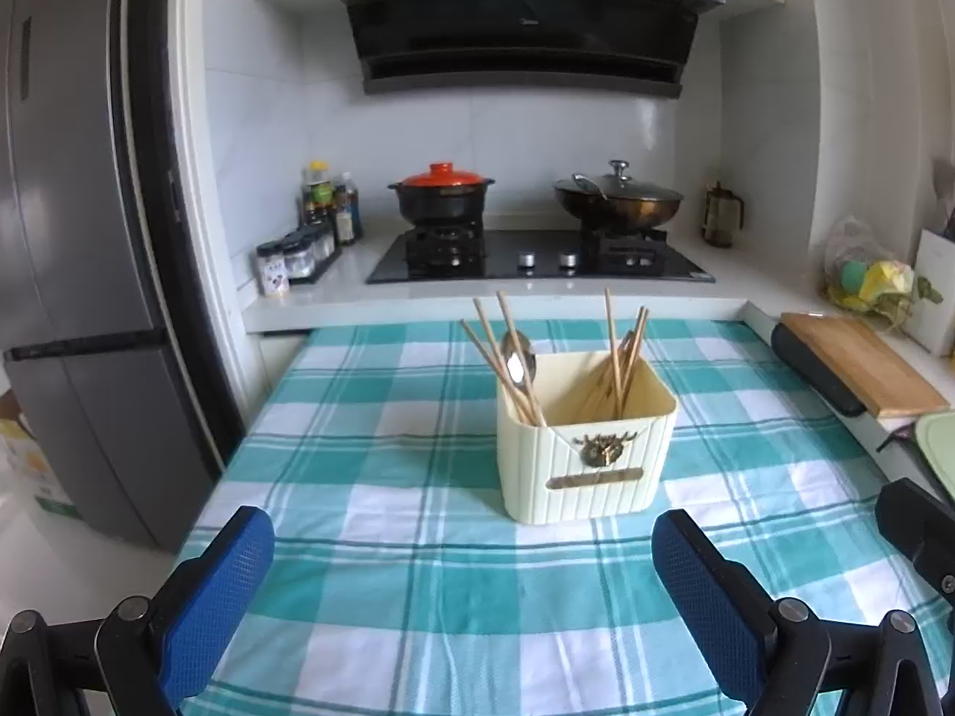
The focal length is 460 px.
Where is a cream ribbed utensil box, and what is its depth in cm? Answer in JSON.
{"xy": [564, 471], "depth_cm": 39.9}
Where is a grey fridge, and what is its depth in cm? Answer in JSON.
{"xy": [81, 265], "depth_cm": 72.6}
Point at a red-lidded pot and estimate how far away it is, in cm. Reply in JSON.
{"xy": [441, 195], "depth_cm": 94.7}
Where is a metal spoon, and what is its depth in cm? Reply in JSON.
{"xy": [510, 358], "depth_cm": 46.1}
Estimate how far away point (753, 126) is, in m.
0.92
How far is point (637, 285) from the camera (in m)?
0.85
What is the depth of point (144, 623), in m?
0.06
